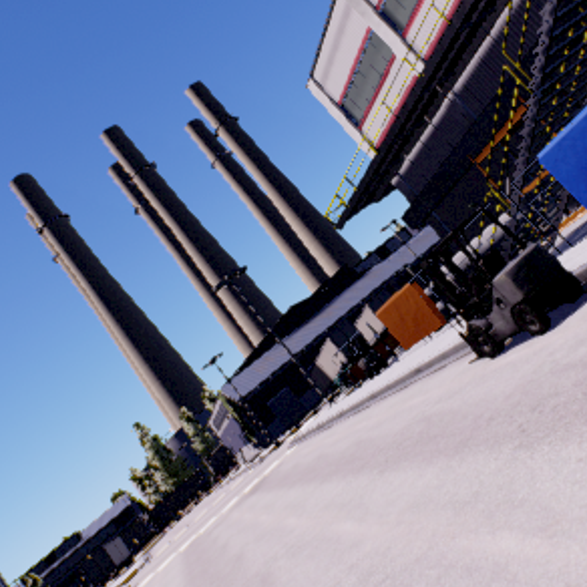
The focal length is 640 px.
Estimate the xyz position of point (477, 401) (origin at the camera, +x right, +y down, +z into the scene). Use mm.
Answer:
(2837, 1579, 9792)

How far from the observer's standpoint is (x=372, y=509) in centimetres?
913

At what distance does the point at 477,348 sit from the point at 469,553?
7223mm

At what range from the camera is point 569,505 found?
447 cm

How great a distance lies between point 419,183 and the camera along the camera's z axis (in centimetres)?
3369

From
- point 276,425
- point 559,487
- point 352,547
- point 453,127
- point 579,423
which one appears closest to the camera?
point 559,487

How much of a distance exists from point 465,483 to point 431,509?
1.58 feet

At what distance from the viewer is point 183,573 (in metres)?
22.8

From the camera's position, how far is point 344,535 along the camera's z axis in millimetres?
9134

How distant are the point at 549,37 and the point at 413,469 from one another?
9058 millimetres

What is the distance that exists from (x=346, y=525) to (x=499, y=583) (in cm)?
539

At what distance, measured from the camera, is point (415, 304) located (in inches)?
915

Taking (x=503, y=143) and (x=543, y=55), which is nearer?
(x=543, y=55)

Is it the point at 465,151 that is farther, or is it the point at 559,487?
the point at 465,151

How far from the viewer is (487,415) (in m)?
8.54

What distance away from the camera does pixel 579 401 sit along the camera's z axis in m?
6.09

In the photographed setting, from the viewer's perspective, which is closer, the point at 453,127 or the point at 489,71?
the point at 489,71

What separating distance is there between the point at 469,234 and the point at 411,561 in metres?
28.5

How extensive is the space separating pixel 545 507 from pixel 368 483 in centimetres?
644

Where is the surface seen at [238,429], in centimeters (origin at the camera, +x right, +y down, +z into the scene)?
(-584, 1516, 7871)

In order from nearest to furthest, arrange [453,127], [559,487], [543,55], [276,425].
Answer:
[559,487] → [543,55] → [453,127] → [276,425]

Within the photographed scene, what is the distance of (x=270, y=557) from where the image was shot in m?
12.3

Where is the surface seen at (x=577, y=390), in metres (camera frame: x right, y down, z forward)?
(2.89, 0.96, 6.39)
